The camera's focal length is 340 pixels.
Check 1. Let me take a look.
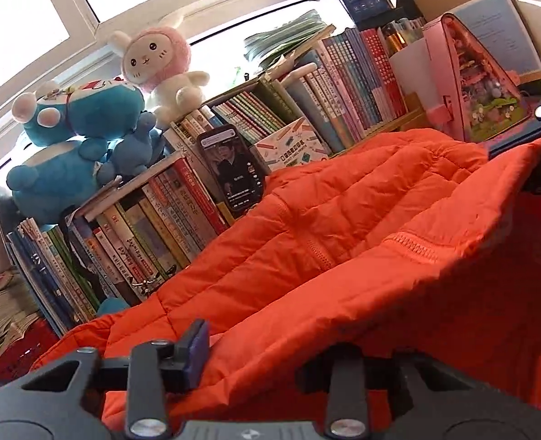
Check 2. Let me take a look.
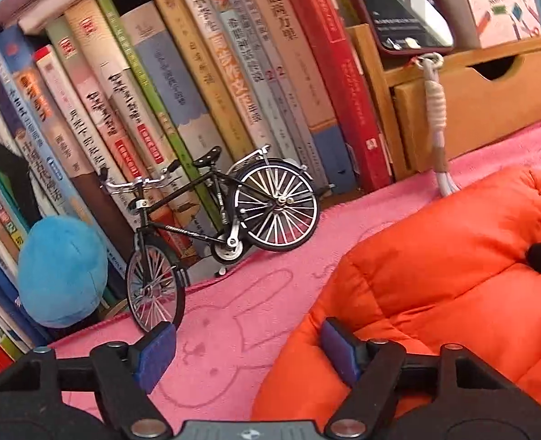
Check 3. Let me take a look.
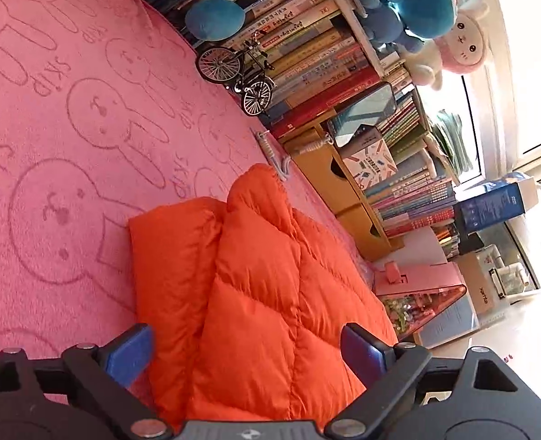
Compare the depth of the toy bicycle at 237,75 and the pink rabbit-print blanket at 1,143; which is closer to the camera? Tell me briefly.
It's the pink rabbit-print blanket.
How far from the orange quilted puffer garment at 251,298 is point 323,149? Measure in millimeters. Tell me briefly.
approx 510 millimeters
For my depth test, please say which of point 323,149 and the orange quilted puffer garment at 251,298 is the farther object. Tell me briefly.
Point 323,149 is further.
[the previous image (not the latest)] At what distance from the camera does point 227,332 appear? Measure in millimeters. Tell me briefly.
I'd say 190 millimeters.
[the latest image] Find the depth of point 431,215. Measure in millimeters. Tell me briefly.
886 millimeters or so.
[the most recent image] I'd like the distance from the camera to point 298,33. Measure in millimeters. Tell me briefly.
Estimated at 496 millimeters.
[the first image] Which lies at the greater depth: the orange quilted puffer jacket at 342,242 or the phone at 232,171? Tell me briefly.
the phone
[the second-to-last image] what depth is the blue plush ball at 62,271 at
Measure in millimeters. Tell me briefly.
Somewhere near 182 millimeters.
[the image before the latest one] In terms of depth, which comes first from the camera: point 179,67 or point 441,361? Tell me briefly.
Should be point 441,361.
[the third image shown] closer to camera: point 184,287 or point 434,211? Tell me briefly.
Point 184,287 is in front.
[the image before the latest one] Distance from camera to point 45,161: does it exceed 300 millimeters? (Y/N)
N
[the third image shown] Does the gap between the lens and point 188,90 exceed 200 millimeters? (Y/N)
Y
